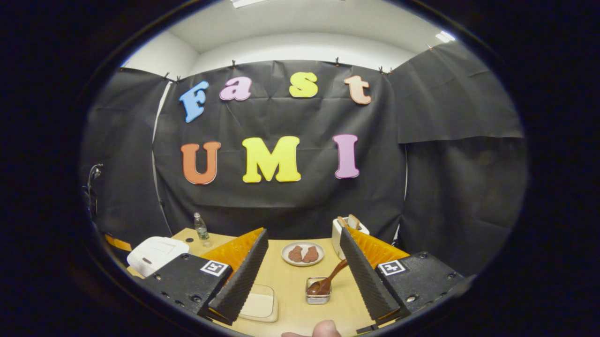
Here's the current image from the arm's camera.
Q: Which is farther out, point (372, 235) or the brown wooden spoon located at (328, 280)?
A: point (372, 235)
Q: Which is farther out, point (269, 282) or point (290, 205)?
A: point (290, 205)
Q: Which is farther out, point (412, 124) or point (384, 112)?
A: point (384, 112)
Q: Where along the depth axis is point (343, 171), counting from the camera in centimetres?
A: 94.2 cm
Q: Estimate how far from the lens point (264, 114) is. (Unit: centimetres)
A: 92.0 cm
